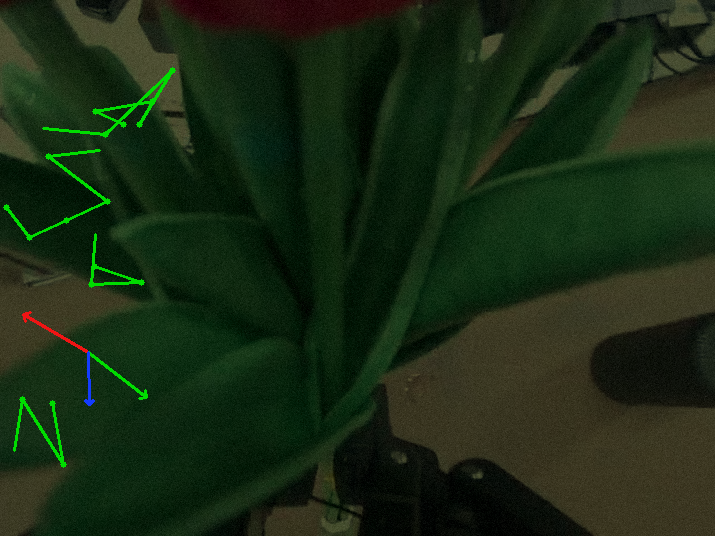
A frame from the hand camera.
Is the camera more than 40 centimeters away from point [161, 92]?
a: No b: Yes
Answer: b: Yes
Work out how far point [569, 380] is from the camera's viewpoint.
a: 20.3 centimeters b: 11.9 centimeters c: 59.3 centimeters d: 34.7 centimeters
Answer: c: 59.3 centimeters
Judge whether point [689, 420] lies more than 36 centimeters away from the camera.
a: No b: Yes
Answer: b: Yes
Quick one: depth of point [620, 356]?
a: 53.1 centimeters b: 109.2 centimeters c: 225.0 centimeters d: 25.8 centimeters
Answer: a: 53.1 centimeters
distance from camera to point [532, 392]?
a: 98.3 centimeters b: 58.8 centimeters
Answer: b: 58.8 centimeters
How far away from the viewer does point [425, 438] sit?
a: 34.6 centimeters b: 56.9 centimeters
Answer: b: 56.9 centimeters
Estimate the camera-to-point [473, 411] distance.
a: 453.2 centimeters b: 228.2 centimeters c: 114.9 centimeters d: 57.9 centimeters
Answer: d: 57.9 centimeters
